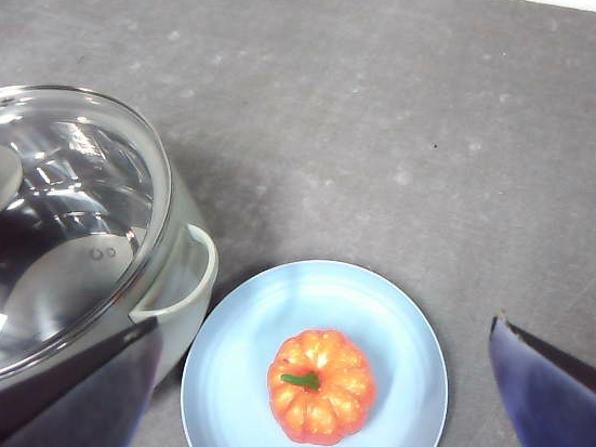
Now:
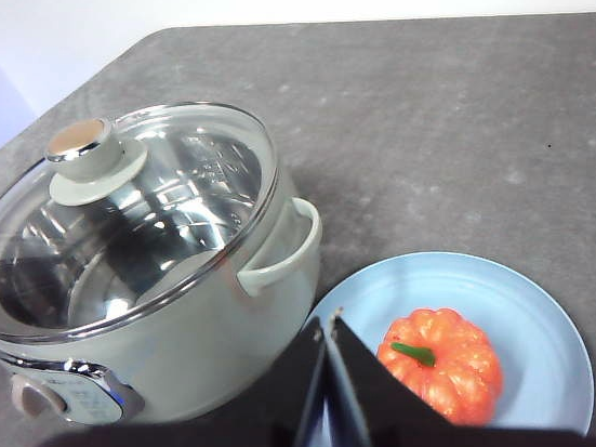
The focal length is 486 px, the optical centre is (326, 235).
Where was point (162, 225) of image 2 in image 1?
[35, 214]
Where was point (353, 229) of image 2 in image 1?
[248, 222]
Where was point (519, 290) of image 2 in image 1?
[396, 302]
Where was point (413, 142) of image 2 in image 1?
[311, 125]
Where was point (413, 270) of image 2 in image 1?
[304, 275]
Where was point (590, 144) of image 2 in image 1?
[470, 148]
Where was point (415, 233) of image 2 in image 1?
[309, 231]
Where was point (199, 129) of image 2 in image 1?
[77, 120]
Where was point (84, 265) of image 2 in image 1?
out of view
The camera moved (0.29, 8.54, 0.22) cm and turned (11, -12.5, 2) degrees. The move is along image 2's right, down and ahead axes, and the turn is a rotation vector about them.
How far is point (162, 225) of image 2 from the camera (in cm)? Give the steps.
Same point in image 1: (35, 214)
Lens distortion: small
With the camera's turn undone = (35, 214) rotated by (-11, 12.5, -2) degrees = (163, 313)
Parallax in y = 313 - 225 = 88 px
Pixels from centre = 313 - 235 = 78 px
Depth = (focal length * move down - pixels from centre * move ahead) / parallax = (486 * 8.54 - 78 * 0.22) / 88 = (4150.44 - 17.16) / 88 = 4133.28 / 88 = 47.0 cm
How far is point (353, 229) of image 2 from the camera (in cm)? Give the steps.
Same point in image 1: (248, 222)
Lens distortion: small
With the camera's turn undone = (248, 222) rotated by (-11, 12.5, -2) degrees = (356, 317)
Parallax in y = 317 - 229 = 88 px
Pixels from centre = 317 - 235 = 82 px
Depth = (focal length * move down - pixels from centre * move ahead) / parallax = (486 * 8.54 - 82 * 0.22) / 88 = (4150.44 - 18.04) / 88 = 4132.4 / 88 = 47.0 cm
